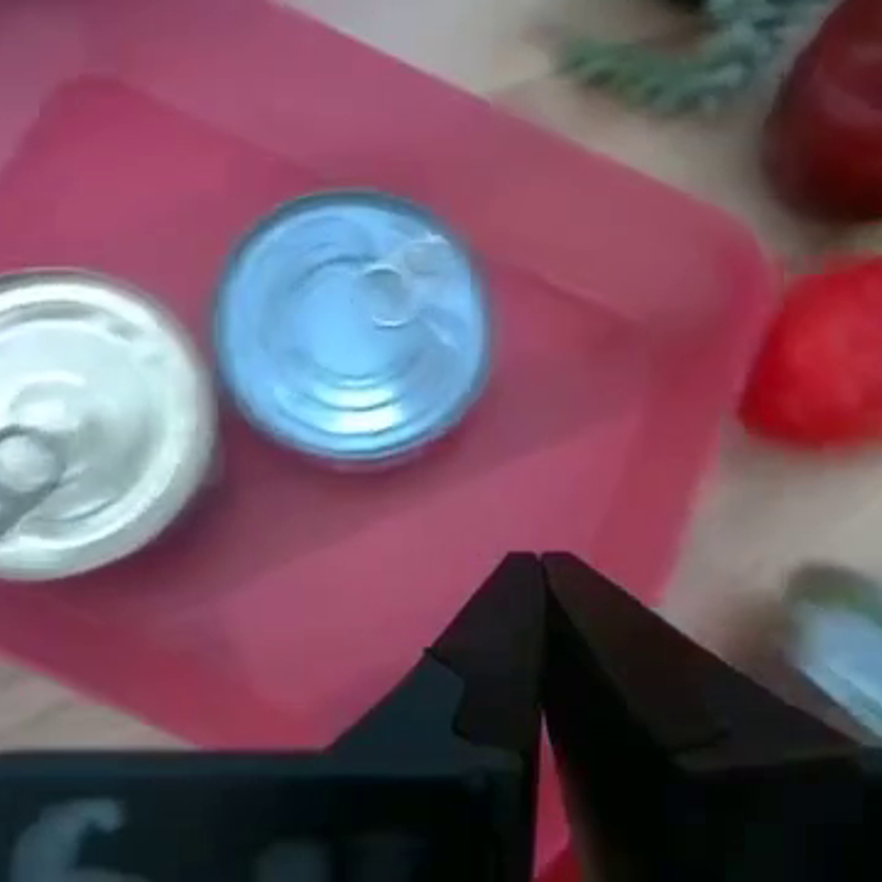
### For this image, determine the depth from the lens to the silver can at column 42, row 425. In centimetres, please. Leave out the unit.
21.1

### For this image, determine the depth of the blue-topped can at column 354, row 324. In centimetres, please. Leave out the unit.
24.2

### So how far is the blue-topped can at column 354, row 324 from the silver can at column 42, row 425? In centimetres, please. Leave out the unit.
9.0

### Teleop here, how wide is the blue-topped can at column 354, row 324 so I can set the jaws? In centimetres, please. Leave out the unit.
8.2

